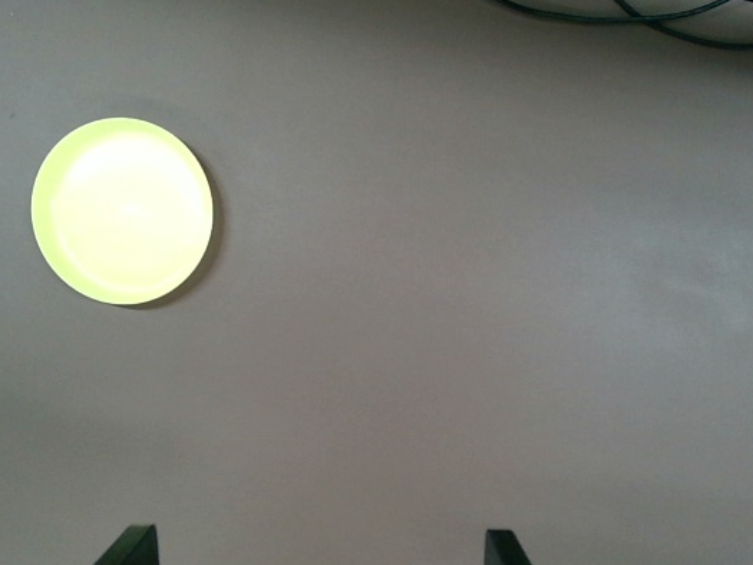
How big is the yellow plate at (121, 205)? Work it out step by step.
True size: about 18.5 cm
Edges: (121, 118), (121, 303)
Size in pixels = 303 - 118 = 185 px
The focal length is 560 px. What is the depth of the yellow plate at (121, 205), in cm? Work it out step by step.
Depth = focal length * true size / size in pixels = 560 * 18.5 / 185 = 56.0 cm
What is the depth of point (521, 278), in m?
0.564
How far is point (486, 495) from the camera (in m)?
0.578
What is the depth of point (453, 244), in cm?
56.4
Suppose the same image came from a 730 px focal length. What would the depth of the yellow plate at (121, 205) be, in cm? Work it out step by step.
Depth = focal length * true size / size in pixels = 730 * 18.5 / 185 = 73.0 cm
